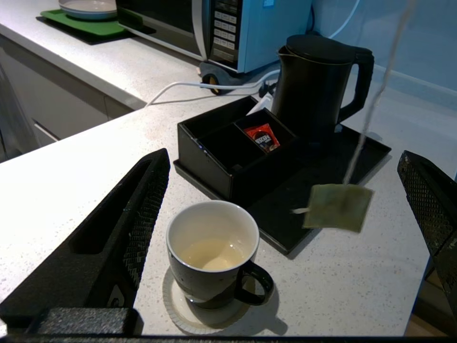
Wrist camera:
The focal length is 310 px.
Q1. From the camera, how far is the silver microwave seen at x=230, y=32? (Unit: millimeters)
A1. 717 mm

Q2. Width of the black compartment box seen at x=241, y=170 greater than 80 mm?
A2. Yes

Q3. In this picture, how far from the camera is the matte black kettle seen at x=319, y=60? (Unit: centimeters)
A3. 46.7 cm

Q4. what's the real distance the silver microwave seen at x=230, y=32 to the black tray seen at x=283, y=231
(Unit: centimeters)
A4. 51.0 cm

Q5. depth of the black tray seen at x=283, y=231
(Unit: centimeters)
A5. 43.8 cm

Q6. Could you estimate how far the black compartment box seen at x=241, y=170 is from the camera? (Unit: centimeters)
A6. 43.5 cm

